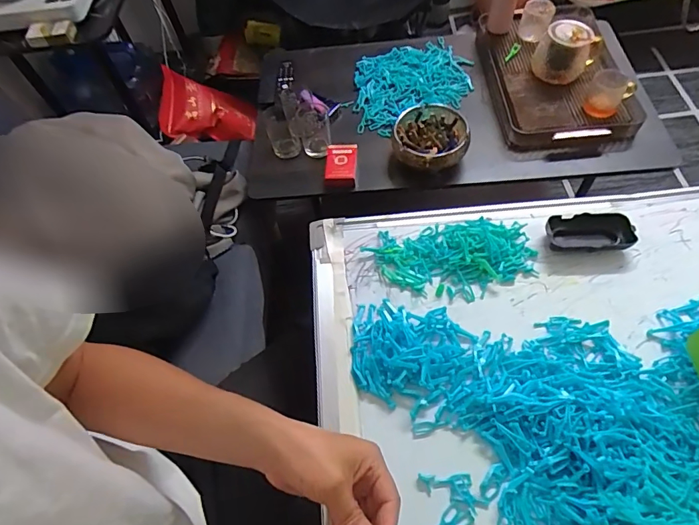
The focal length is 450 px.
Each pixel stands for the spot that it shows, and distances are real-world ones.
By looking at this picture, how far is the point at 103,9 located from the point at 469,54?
0.899m

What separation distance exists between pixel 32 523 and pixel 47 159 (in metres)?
0.802

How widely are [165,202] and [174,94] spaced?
607 mm

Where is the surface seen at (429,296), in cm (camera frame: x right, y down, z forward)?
(10.4, 4.5, 58.3)

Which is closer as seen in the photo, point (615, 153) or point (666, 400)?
point (666, 400)

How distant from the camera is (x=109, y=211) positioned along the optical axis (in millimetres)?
924

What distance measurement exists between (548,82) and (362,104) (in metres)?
0.374

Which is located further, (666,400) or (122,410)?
(666,400)

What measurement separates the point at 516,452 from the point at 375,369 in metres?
0.171

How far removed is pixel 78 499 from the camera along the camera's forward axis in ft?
1.080

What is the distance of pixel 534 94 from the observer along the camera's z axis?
893 mm

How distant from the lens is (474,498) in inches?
18.22

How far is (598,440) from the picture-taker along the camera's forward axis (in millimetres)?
451

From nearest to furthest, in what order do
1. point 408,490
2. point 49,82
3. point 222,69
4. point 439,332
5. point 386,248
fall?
point 408,490 < point 439,332 < point 386,248 < point 49,82 < point 222,69

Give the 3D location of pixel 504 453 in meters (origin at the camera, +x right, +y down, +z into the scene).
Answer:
(0.164, 0.201, 0.475)

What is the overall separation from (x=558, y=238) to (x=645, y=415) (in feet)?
0.793

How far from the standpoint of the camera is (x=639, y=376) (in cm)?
51.0

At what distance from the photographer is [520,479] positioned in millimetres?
462

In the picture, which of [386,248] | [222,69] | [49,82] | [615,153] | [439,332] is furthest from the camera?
[222,69]

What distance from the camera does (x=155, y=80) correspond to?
4.468 feet

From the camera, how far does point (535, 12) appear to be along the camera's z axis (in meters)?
0.952

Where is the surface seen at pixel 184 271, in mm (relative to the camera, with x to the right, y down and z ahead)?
(-296, 16, 807)
